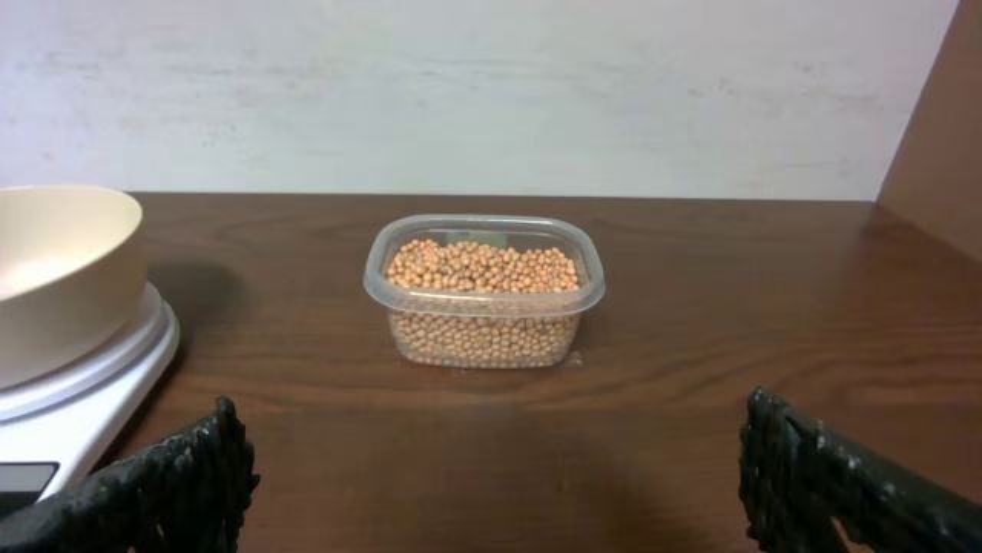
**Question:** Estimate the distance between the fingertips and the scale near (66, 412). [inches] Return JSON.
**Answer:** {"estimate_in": 11.9}

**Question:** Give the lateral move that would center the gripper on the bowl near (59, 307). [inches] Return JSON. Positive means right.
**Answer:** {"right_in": -8.7}

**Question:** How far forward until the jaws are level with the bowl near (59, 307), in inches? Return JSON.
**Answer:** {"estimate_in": 5.9}

